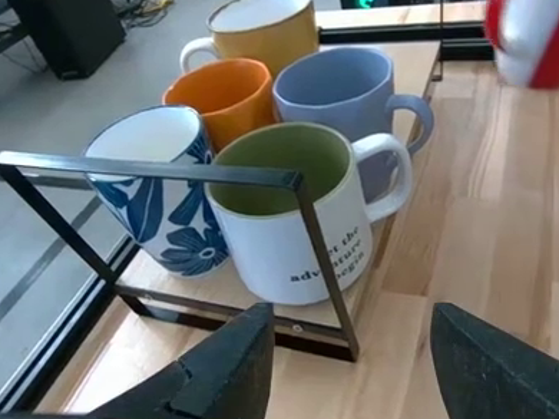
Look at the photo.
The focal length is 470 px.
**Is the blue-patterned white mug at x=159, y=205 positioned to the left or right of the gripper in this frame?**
Left

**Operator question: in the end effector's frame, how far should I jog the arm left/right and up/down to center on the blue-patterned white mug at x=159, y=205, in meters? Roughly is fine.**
Left: 0.11m, then down: 0.02m

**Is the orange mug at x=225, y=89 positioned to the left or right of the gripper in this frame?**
Left

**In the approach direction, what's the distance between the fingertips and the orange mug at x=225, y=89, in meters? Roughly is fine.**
0.31m

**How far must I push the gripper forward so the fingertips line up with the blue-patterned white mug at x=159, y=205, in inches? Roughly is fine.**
7in

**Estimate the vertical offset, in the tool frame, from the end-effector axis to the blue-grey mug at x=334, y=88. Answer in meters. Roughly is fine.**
Up: 0.05m

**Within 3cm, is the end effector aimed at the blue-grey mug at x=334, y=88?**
No

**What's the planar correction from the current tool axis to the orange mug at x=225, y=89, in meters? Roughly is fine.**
Left: 0.09m, then up: 0.04m

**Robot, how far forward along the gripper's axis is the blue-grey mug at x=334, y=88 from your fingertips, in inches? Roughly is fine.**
12in

